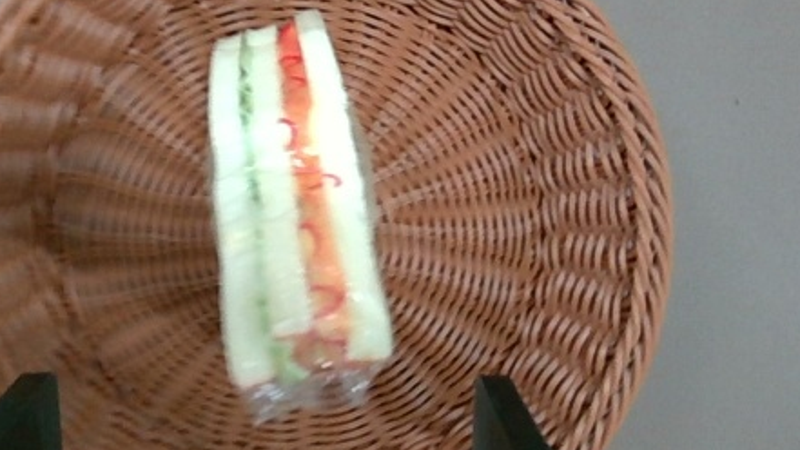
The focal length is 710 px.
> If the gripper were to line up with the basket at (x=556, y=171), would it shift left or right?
My answer: right.
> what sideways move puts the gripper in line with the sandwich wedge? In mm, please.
3mm right, more or less.
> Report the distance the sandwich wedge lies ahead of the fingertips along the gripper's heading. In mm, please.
I'd say 58mm.
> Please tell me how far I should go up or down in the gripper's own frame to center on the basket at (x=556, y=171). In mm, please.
Move 24mm up.
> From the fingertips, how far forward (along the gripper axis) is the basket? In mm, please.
145mm more.
